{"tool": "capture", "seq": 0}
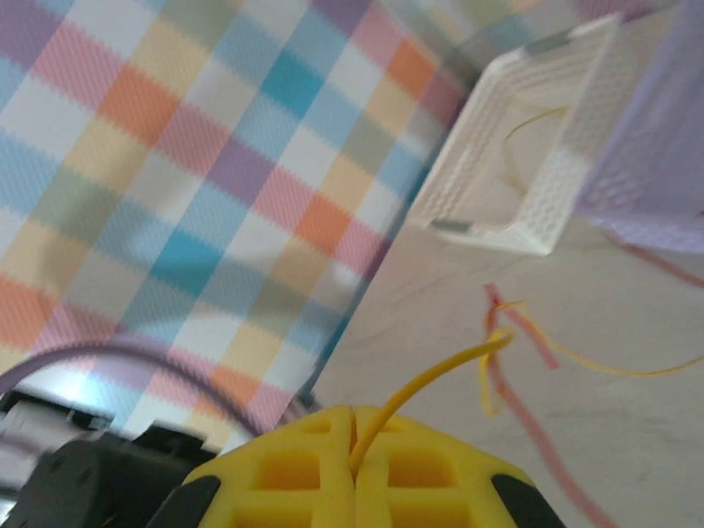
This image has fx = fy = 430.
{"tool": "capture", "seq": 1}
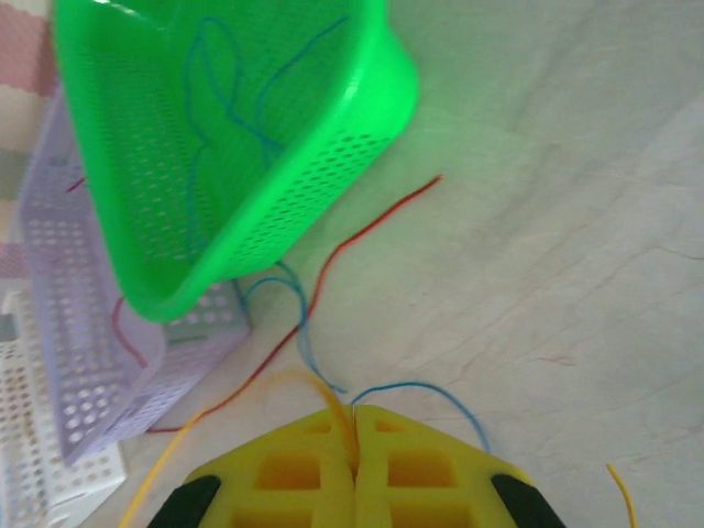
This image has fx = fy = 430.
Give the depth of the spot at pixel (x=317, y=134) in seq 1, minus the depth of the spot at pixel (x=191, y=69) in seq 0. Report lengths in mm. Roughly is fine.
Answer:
-480
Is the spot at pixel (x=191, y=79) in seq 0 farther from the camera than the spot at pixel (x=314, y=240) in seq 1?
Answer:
Yep.
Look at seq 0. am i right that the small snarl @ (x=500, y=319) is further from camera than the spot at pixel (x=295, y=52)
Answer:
Nope.
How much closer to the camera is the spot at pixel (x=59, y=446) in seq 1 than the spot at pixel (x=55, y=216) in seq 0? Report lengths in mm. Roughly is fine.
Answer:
187
